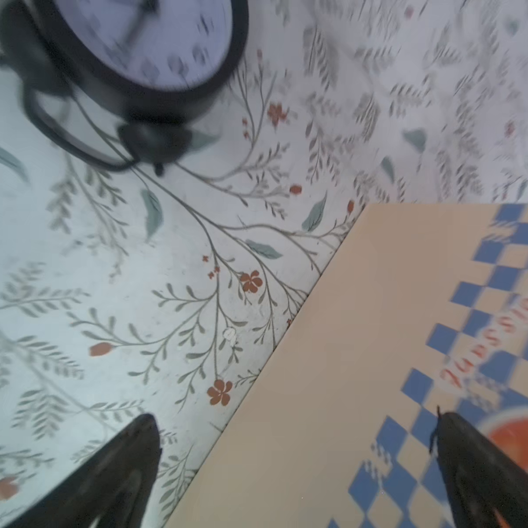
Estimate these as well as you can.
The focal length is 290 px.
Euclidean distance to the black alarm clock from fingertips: 16 cm
